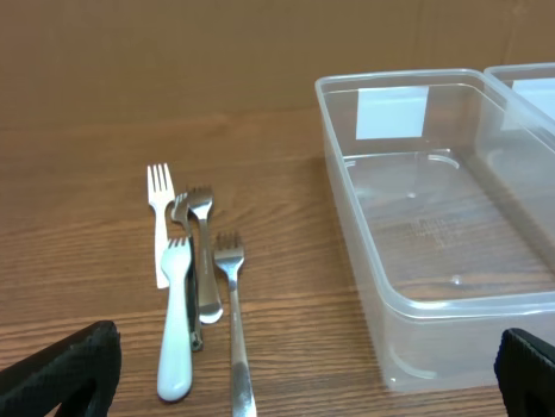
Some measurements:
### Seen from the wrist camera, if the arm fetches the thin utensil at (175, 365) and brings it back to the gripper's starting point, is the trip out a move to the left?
yes

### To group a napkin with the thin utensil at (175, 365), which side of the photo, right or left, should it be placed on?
left

